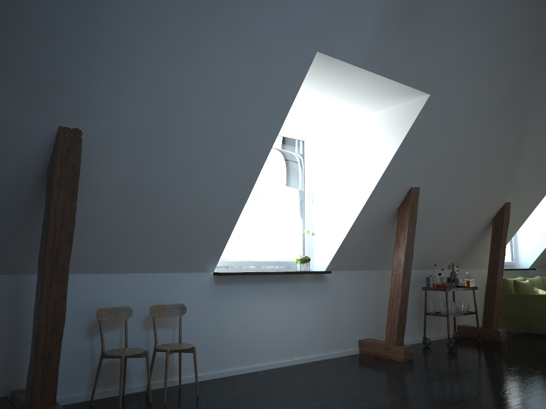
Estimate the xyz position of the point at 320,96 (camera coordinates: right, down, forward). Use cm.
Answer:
(44, -101, 442)

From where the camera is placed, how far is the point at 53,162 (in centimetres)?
292

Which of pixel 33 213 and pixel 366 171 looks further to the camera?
pixel 366 171

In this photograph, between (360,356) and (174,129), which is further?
(360,356)

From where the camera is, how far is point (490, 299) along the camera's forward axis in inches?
254

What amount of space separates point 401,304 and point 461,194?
5.28ft

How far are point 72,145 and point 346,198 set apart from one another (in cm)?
298

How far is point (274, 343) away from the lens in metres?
4.73

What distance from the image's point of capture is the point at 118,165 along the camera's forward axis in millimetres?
3243

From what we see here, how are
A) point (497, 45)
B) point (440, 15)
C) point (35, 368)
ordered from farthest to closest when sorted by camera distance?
point (497, 45), point (440, 15), point (35, 368)

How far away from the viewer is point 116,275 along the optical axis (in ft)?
12.5

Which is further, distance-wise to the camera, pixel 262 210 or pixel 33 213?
pixel 262 210

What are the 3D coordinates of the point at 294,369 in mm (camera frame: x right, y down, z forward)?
(211, 1618, 4622)

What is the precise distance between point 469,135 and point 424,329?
8.17 ft

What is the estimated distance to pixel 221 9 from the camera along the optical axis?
2946 mm

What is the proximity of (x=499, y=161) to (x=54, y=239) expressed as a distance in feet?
16.4

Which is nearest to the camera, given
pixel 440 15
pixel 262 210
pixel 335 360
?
pixel 440 15

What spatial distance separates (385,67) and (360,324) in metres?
3.03

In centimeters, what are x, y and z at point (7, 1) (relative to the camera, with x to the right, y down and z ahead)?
(-134, -103, 239)

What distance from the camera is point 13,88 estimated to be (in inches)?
104

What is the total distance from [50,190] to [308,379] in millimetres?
2714

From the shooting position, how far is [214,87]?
3243mm

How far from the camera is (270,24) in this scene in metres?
3.17
